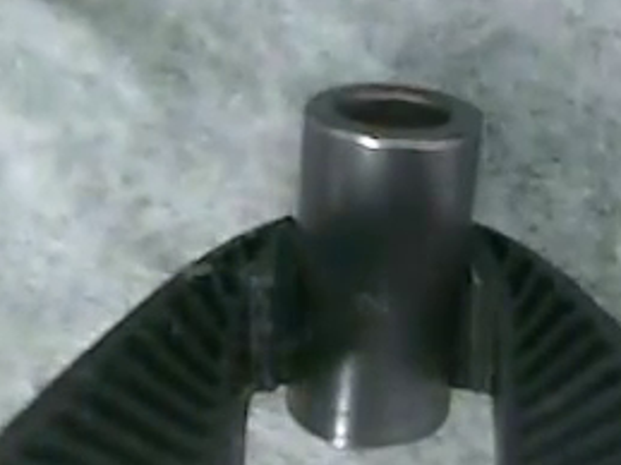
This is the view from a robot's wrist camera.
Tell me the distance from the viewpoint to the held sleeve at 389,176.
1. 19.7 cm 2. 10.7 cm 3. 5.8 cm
2
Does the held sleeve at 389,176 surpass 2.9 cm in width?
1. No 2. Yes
1
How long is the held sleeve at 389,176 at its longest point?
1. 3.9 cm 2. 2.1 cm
1
